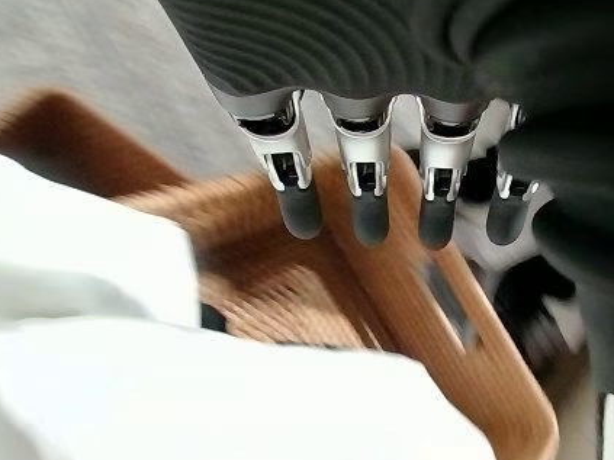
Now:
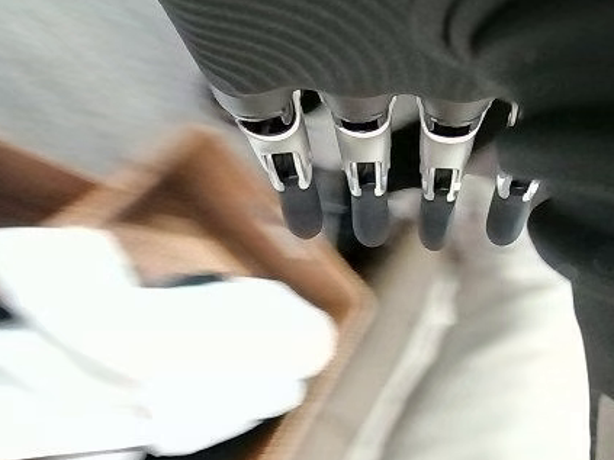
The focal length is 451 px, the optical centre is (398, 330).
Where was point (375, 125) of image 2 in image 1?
on the gripper
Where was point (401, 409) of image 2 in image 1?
out of view
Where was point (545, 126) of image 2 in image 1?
on the gripper
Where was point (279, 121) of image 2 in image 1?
on the gripper
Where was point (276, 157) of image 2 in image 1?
on the gripper
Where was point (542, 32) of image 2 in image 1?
on the gripper
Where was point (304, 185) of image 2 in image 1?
on the gripper
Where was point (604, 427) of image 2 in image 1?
on the gripper
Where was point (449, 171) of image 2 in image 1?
on the gripper
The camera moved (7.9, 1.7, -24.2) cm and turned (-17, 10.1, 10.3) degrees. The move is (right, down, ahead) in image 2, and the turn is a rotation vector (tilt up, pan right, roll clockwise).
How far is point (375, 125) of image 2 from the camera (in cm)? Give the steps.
Match in image 1: it moves with the camera, so can't triangulate
Depth ≈ 13.2 cm
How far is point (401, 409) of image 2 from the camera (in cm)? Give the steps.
Match in image 1: out of view, so can't triangulate
Depth ≈ 58.6 cm
